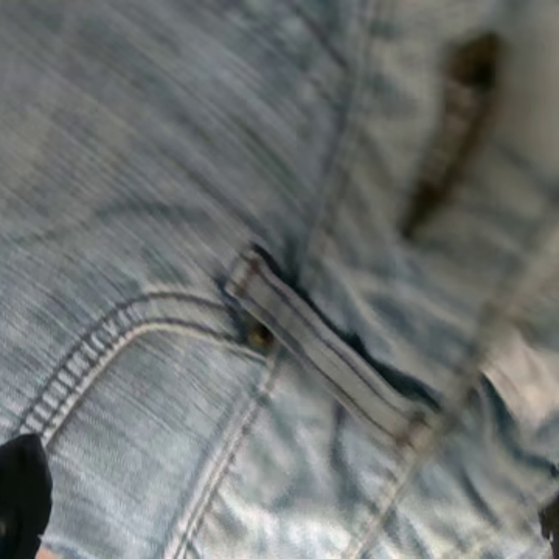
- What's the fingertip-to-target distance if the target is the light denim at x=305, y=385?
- 1.6 cm
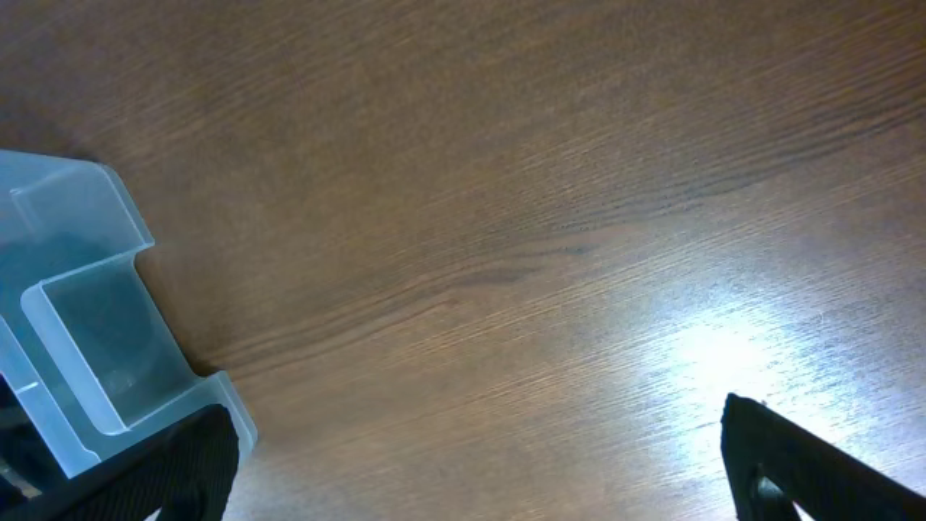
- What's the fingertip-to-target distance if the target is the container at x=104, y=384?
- 26.1 cm
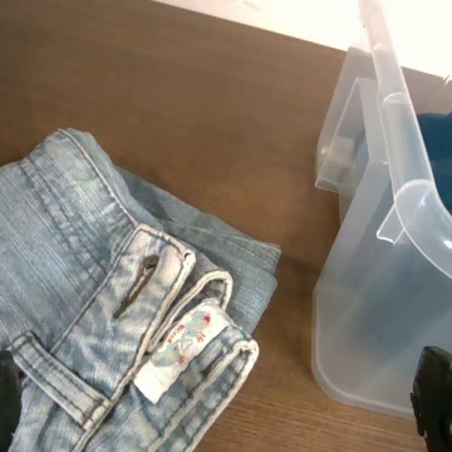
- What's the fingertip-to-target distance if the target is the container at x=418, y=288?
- 9.1 cm
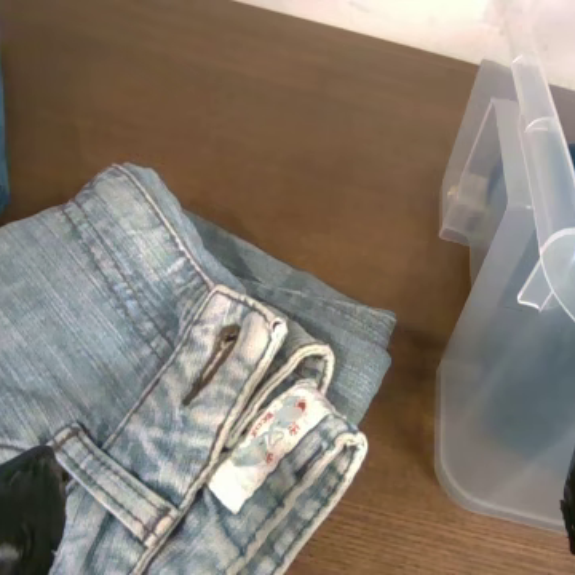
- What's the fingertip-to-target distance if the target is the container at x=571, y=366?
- 9.0 cm
